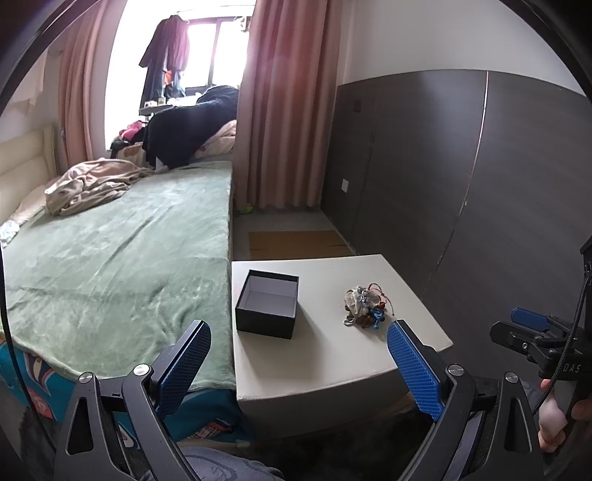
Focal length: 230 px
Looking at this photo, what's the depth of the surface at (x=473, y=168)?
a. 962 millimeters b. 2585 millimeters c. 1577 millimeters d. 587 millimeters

d

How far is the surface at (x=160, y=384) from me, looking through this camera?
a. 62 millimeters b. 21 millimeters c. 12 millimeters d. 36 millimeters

a

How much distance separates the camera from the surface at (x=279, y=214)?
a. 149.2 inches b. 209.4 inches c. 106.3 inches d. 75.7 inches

d

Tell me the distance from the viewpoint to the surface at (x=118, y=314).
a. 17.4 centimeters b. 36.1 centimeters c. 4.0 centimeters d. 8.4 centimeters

b

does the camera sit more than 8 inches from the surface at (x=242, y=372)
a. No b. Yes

b

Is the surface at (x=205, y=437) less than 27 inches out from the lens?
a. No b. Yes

b

